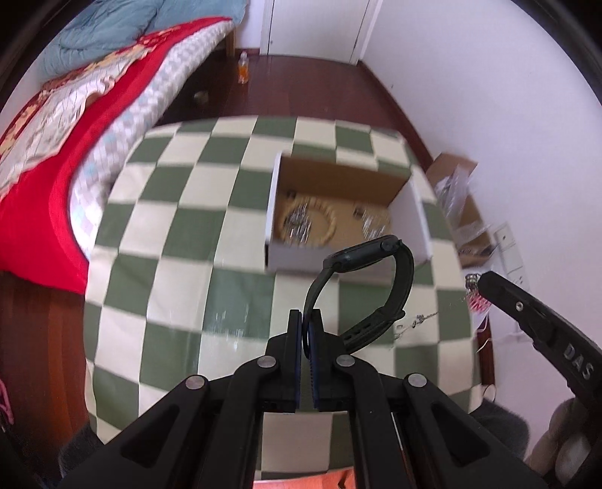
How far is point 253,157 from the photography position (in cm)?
34.3

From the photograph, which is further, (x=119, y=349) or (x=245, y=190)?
(x=245, y=190)

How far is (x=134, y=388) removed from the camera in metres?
0.185

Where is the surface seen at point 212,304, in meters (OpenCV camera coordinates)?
(-0.102, 0.057, 0.246)

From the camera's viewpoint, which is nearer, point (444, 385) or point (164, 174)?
point (444, 385)

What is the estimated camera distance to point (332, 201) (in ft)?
1.075

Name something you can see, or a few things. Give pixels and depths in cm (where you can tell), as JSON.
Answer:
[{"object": "fine chain", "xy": [418, 321]}, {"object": "watch", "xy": [403, 278], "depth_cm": 12.4}, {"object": "box", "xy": [301, 260], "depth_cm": 24.3}, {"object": "table", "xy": [181, 278], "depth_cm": 25.0}]

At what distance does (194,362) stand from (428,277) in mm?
329

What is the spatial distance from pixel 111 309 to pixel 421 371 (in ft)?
1.350

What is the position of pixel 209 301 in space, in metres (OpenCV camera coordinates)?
(-0.107, 0.053, 0.246)

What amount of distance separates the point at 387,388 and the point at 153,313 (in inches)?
10.32

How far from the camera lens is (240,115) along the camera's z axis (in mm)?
1048

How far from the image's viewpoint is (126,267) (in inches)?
9.49

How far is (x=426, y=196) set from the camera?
0.372m

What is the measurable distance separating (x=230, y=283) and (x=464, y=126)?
1.157 meters

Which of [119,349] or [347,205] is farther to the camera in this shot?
[347,205]

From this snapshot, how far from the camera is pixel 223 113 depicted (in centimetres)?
104.3

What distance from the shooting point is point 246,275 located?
26.6cm
